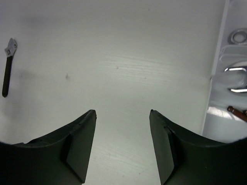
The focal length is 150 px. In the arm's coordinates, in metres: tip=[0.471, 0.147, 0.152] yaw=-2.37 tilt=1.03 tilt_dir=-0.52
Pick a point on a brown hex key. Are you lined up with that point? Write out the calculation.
Brown hex key: at (237, 111)
Where the gripper would land, going straight down: (155, 111)
Gap right in the image ~ 0.122 m
Gap up in the image ~ 0.000 m
Image right, in the arm's axes = (cos(yaw), sin(yaw)) = (cos(-2.37), sin(-2.37)) = (-0.717, -0.697)
Image up, in the arm's axes = (-sin(yaw), cos(yaw)) = (0.697, -0.717)
Move = gap right * image right + gap up * image up = 0.122 * (-0.717, -0.697) + 0.000 * (0.697, -0.717) = (-0.087, -0.085) m
New position = tip + move = (0.471, 0.147) + (-0.087, -0.085) = (0.384, 0.062) m
Length of the move = sqrt((-0.087)**2 + (-0.085)**2) = 0.122 m
Lined up (within 0.02 m)? 0.122 >= 0.02, so no
